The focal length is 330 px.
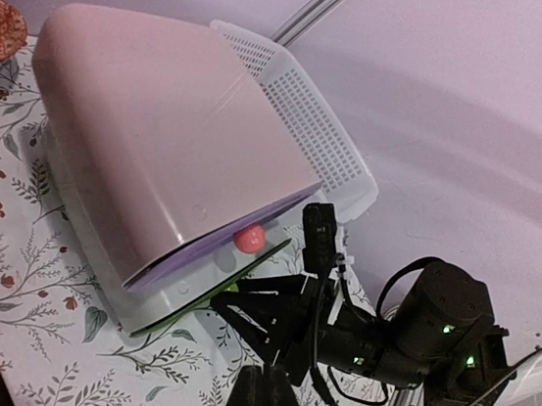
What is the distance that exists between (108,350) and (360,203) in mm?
402

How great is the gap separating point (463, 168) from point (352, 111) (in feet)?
0.767

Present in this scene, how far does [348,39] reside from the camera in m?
0.579

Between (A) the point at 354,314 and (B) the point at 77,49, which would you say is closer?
(B) the point at 77,49

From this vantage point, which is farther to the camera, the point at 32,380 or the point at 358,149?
the point at 358,149

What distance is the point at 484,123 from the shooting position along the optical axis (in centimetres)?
48.6

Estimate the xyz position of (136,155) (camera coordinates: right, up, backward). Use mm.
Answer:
(-71, 26, -165)

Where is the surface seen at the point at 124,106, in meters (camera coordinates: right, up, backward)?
(-0.083, 0.056, -0.173)

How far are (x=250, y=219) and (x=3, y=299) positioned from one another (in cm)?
20.1

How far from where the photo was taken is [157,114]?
190mm

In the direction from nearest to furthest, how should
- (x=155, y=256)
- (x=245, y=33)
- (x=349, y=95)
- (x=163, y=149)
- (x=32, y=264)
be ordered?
(x=155, y=256), (x=163, y=149), (x=32, y=264), (x=245, y=33), (x=349, y=95)

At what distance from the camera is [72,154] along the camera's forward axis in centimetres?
16.6

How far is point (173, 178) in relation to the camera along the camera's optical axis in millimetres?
177

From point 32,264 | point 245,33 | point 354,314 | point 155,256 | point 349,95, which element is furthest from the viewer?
point 349,95

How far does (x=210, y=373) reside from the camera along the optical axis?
0.952ft

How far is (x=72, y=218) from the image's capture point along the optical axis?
0.813 feet

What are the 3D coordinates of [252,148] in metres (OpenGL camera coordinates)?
(-0.014, 0.041, -0.246)

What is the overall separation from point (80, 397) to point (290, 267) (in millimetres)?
322

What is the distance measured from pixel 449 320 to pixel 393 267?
0.449m

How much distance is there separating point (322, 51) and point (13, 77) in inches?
21.16

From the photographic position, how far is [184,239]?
0.543ft

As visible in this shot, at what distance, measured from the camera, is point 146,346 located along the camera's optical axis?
0.259 meters
